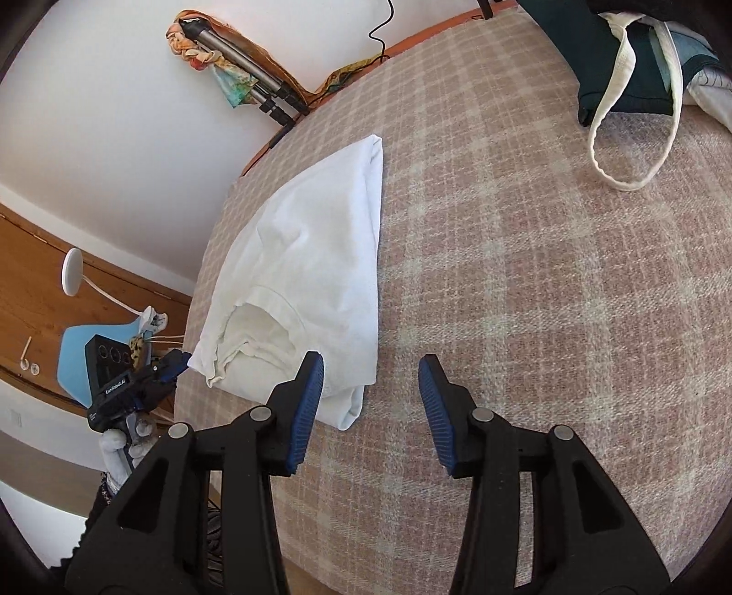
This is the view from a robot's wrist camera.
estimated depth of the surface at (539, 175):
0.12 m
depth order the surface at (279, 235) vs the surface at (344, 444) - farther:
the surface at (279, 235)
the surface at (377, 217) depth from viewpoint:
0.19 m
the surface at (437, 346) or the surface at (495, 68) in front:
the surface at (437, 346)
